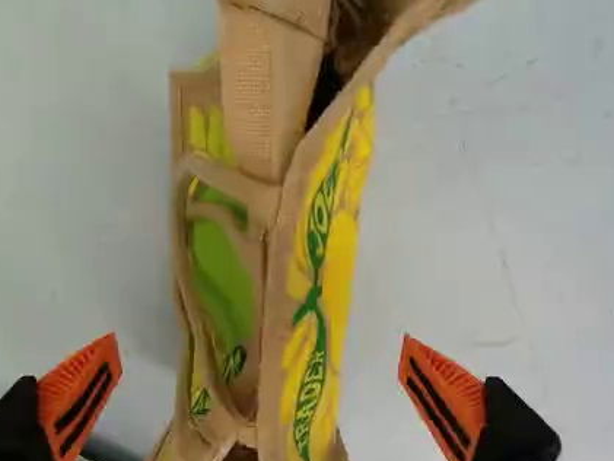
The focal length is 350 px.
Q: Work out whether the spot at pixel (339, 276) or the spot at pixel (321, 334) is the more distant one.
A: The spot at pixel (339, 276)
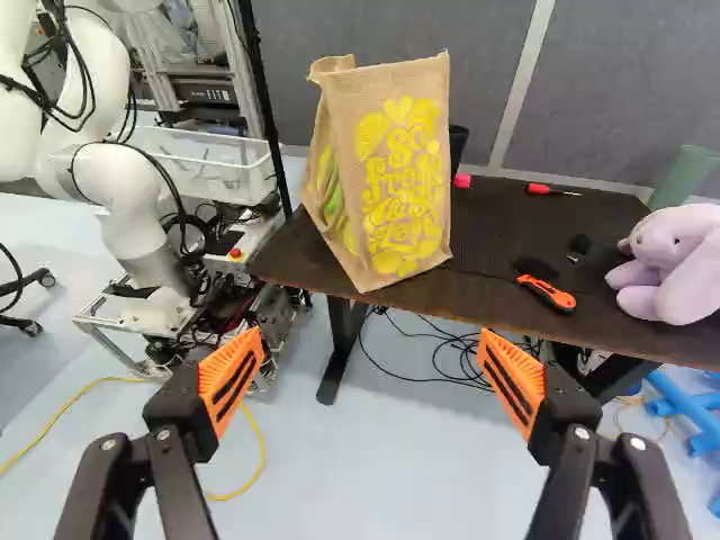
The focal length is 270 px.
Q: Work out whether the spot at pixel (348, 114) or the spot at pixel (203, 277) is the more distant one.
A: The spot at pixel (203, 277)
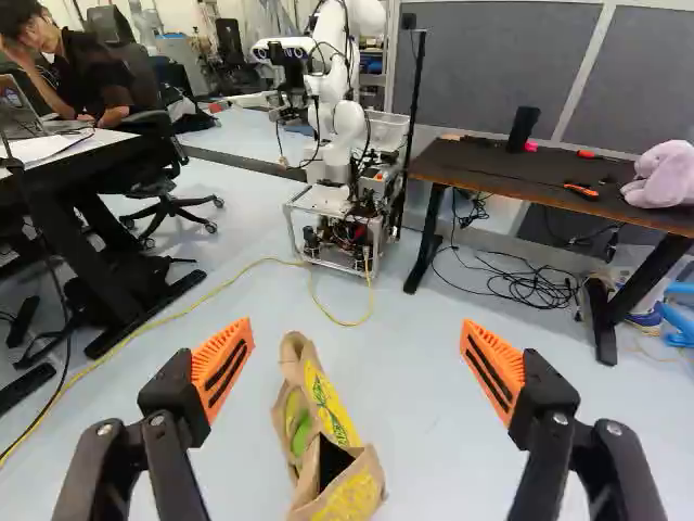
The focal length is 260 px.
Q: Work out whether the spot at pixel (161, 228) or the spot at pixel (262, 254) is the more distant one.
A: The spot at pixel (161, 228)
